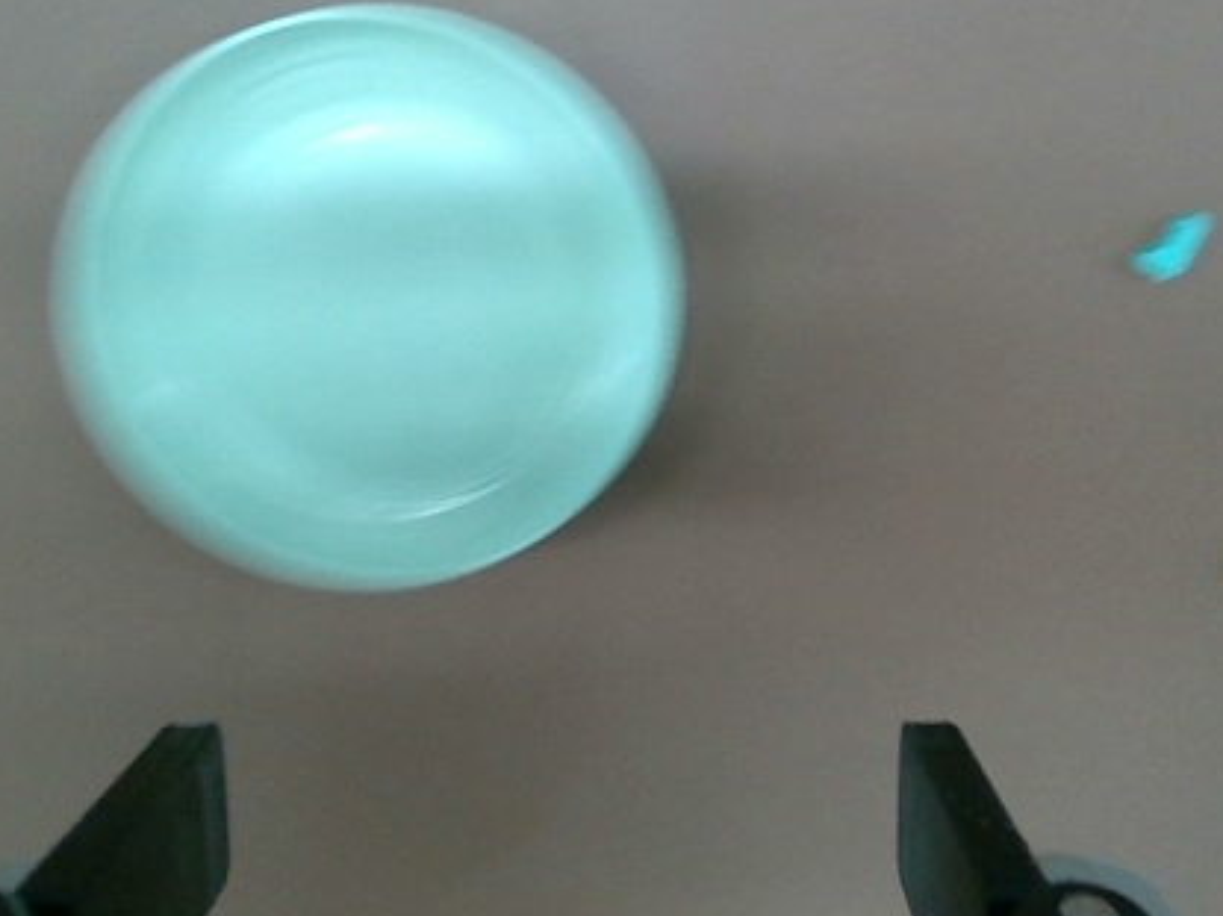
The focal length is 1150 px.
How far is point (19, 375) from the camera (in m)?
0.401
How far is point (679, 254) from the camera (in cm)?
41.3
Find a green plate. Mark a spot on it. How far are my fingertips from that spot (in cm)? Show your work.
Where the fingertips would meet: pixel (565, 747), depth ≈ 16.4 cm
Green plate: pixel (369, 260), depth ≈ 39.7 cm
Ahead = object depth - fingertip depth = 39.7 - 16.4 = 23.3 cm
Right of the fingertips ≈ -8.2 cm
Down from the fingertips ≈ -8.2 cm
Total distance = √(ahead² + right² + down²) = √(23.3² + (-8.2)² + (-8.2)²) = 26.0 cm
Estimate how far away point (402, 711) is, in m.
0.443
